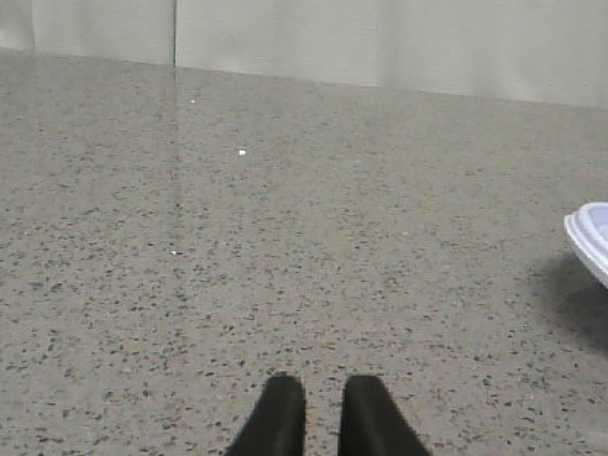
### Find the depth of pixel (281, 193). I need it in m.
0.400

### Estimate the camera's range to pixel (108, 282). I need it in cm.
30.3

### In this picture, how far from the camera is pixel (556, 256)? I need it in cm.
35.4

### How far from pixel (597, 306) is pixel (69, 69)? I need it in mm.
455

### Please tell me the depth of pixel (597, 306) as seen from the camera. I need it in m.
0.313

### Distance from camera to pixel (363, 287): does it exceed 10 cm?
yep

